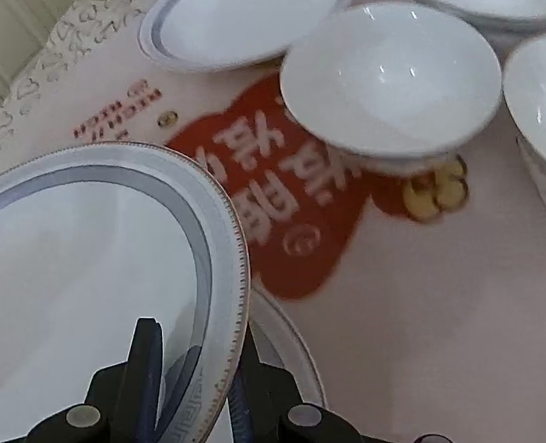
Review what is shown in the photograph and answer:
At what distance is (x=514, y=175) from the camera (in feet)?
0.737

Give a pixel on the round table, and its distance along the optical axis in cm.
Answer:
(515, 357), 17.7 cm

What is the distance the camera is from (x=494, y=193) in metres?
0.223

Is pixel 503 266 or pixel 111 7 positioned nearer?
pixel 503 266

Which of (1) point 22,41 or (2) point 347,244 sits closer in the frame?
(2) point 347,244

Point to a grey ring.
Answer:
(27, 321)

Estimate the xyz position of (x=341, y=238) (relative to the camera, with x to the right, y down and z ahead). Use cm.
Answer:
(3.7, 0.9, 23.4)

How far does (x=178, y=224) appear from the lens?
0.145 meters

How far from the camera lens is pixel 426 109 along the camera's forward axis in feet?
0.768

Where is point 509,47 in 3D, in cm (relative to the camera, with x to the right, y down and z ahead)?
(14.5, -9.9, 21.6)

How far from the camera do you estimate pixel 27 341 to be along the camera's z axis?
0.491ft

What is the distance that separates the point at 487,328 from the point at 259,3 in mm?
338

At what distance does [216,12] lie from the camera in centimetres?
38.5

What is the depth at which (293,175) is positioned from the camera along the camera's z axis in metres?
0.264

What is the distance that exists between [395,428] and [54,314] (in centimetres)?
15.5

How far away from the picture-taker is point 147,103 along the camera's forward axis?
0.341 meters

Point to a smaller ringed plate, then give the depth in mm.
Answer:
[247,3], 384 mm

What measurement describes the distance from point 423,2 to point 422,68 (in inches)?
1.60

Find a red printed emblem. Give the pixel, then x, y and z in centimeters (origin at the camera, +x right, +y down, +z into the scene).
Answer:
(268, 194), at (-0.3, -1.6, 26.1)

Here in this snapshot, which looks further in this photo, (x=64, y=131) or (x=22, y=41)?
(x=22, y=41)

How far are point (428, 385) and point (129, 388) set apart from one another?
0.150m
